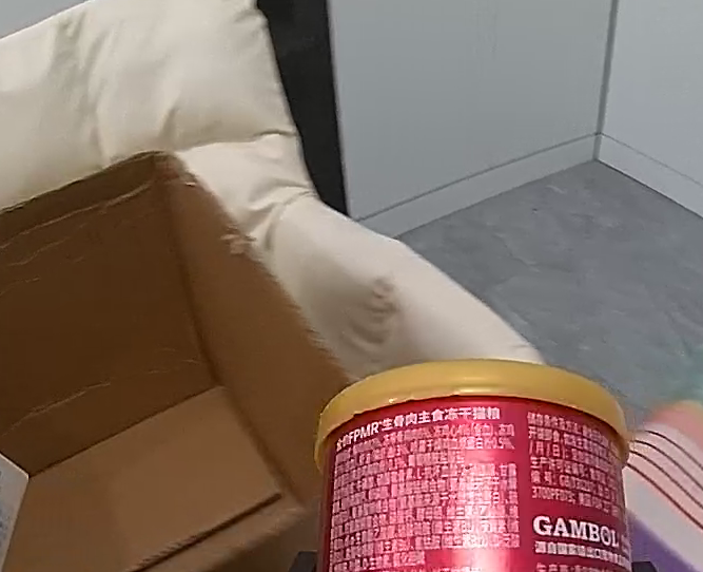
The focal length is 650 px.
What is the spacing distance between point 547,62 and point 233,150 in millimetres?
1064

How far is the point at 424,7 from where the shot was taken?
3.817ft

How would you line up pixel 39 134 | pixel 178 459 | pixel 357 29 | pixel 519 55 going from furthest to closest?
pixel 519 55
pixel 357 29
pixel 39 134
pixel 178 459

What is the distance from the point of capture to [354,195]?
1317 millimetres

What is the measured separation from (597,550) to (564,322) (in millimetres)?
1142

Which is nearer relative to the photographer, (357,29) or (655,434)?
(655,434)

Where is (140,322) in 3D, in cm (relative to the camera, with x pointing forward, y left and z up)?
(47.5, 16.0, -2.3)

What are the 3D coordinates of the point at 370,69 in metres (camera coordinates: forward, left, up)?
(1.179, -0.024, 0.409)

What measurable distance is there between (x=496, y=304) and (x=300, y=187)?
2.402 ft

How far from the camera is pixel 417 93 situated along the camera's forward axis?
4.148ft

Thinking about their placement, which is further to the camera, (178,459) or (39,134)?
(39,134)

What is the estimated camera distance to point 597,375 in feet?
3.46

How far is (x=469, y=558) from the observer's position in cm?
7.8

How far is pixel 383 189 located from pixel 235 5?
0.81 meters

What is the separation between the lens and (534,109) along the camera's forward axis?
4.764 ft

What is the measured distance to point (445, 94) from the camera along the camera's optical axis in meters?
1.30

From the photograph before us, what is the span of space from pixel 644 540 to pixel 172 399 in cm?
37.7

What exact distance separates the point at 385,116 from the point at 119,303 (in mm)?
898

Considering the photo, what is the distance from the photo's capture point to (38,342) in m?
0.44

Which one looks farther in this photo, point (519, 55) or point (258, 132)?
point (519, 55)

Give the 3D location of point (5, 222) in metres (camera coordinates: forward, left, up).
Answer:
(0.382, 0.227, 0.050)

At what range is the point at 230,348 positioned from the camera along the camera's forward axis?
0.43 m

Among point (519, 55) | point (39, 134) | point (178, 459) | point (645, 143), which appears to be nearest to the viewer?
point (178, 459)
